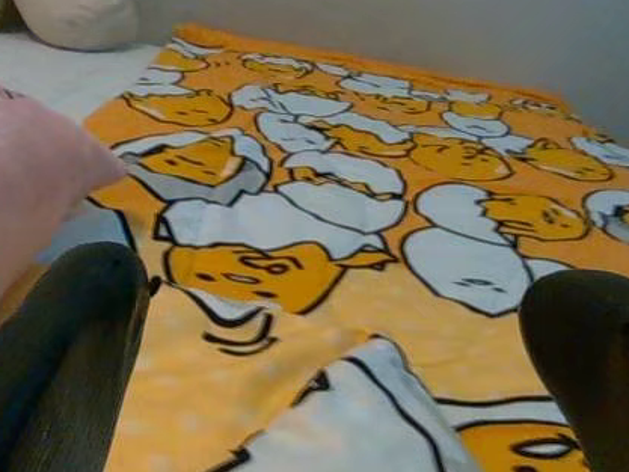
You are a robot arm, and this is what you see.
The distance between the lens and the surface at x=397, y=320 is 45 cm.
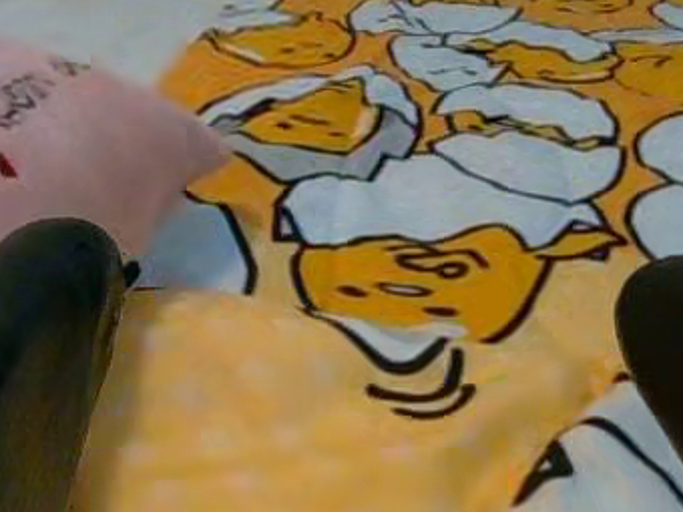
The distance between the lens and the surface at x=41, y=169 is 28 cm.
